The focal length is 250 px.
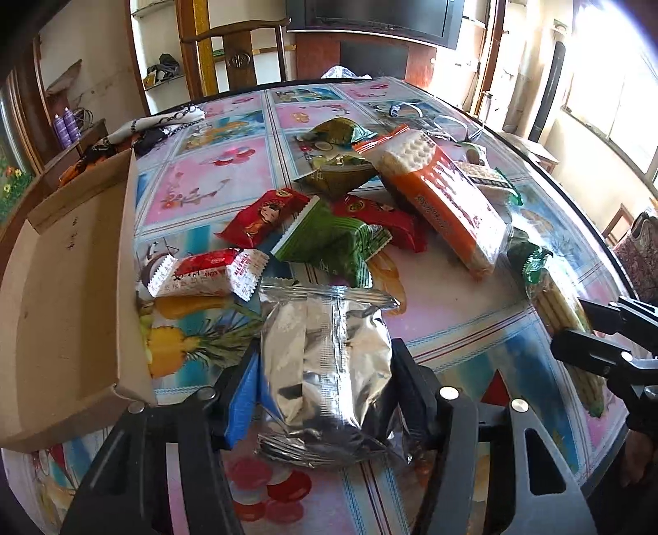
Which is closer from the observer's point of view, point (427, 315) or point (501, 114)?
point (427, 315)

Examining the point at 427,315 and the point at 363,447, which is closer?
the point at 363,447

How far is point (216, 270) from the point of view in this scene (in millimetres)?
131

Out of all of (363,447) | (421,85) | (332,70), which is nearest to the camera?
(363,447)

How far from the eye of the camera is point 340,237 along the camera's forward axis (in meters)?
0.131

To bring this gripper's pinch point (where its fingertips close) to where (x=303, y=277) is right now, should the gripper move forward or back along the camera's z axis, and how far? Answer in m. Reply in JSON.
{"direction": "forward", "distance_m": 0.022}

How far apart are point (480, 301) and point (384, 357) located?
92 mm

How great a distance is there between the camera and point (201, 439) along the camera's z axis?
53mm

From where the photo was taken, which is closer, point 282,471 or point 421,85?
point 282,471

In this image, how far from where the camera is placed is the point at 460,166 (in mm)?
212

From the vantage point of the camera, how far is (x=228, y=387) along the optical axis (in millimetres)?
79

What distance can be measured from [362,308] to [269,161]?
0.636 feet

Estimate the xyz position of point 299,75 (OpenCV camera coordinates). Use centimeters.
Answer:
(-17.6, -123.9, 118.5)

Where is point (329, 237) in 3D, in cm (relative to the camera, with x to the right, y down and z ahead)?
(0.1, -2.1, 13.4)

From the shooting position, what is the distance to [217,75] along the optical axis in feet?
3.276

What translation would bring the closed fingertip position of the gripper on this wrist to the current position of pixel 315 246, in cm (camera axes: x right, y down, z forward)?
(-0.6, -5.2, 0.7)

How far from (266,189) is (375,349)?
0.166m

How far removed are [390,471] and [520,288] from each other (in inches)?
6.15

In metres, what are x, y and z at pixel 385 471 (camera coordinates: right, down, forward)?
(0.027, 0.092, 0.091)

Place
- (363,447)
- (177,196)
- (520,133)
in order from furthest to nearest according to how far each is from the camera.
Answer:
(520,133)
(177,196)
(363,447)

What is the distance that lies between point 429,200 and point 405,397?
0.114 metres

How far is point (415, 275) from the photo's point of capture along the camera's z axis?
15.7 cm

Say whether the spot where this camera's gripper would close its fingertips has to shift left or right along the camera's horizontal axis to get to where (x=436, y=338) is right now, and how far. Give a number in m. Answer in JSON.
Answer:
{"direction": "right", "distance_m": 0.062}

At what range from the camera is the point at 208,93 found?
40.51 inches

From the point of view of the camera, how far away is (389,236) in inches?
6.12

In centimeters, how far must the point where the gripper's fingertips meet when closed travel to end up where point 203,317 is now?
7.5

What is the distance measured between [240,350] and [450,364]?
4.52 inches
